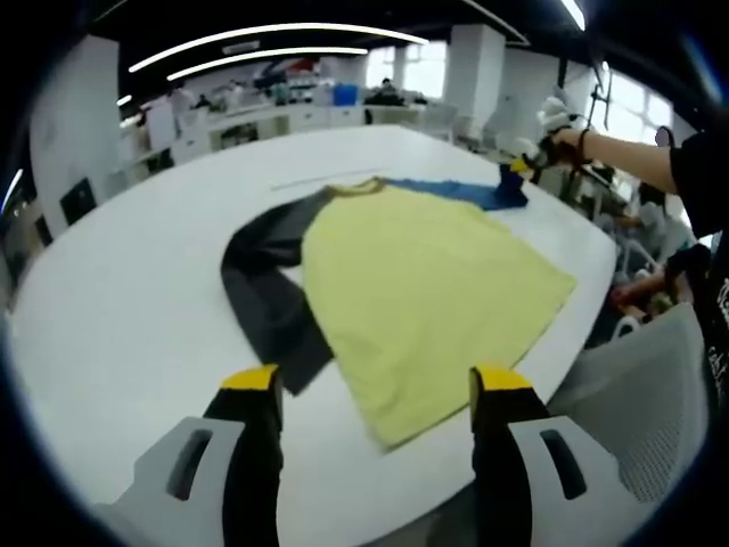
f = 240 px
Prompt: Between the yellow-bodied raglan shirt at (427, 291) and the dark grey sleeve at (268, 291), what's the distance?
a. 12.2 inches
b. 7.2 inches
Response: b.

Prompt: Which is closest to the camera between the yellow-bodied raglan shirt at (427, 291) and the spot at (411, 107)?
a. the yellow-bodied raglan shirt at (427, 291)
b. the spot at (411, 107)
Response: a.

Prompt: Depth of the spot at (317, 189) from the viewer?
a. 18.6 inches
b. 11.1 inches
c. 31.3 inches
Response: a.

Prompt: Is the spot at (559, 294) in excess of 20 inches from the lens?
a. No
b. Yes
Response: a.

Prompt: Guess how far the dark grey sleeve at (268, 291) is from the lens.
a. 5.4 inches
b. 10.0 inches
Response: b.

Prompt: How far does the camera sit from the spot at (551, 400)?
a. 6.6 inches
b. 3.1 inches
c. 14.1 inches
d. 30.2 inches
Response: a.

Prompt: Is it more than 5 inches from the camera to the spot at (301, 409)?
a. Yes
b. No
Response: a.

Prompt: How far is the spot at (559, 380) from the spot at (411, 107)?
a. 46.8 inches
b. 73.7 inches
c. 116.0 inches
Response: c.

